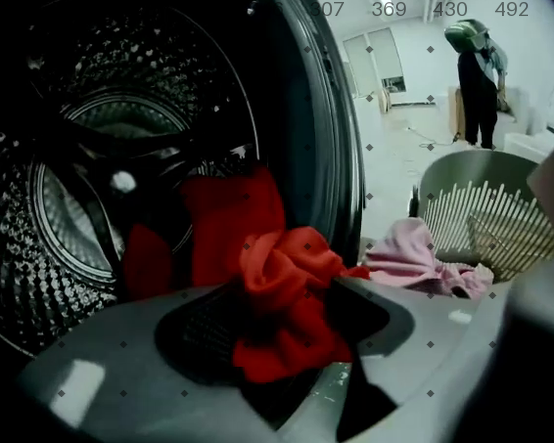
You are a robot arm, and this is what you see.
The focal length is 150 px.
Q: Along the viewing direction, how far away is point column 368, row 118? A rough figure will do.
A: ~194 cm
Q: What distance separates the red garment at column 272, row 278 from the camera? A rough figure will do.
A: ~8 cm
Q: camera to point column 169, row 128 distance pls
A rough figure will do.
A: ~35 cm
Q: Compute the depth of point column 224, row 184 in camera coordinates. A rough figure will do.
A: ~13 cm
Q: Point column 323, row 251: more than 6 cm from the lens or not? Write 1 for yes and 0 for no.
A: 1
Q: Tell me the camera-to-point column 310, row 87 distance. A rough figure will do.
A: ~9 cm
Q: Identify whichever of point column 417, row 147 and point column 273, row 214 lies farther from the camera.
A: point column 417, row 147
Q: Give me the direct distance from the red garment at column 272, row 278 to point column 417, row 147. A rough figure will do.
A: ~208 cm
